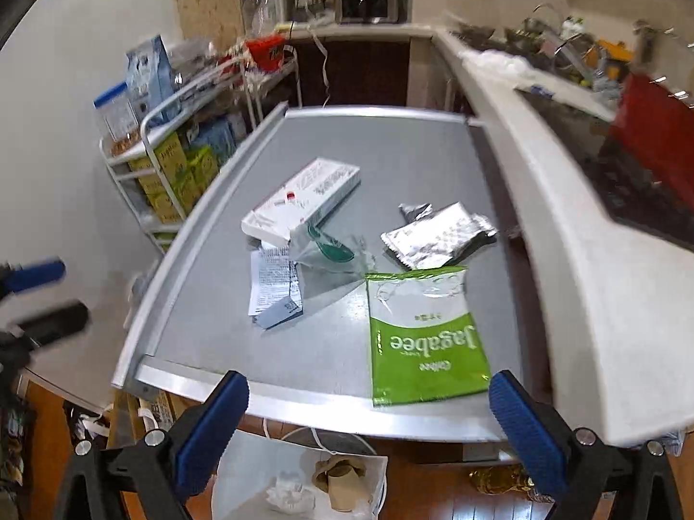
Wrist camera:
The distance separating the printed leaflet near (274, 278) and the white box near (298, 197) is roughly 10.5cm.
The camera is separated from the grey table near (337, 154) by 41.2cm.
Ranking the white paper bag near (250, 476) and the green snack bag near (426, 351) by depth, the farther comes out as the white paper bag.
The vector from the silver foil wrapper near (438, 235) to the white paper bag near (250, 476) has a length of 50.1cm.
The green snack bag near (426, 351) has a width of 8.7cm.
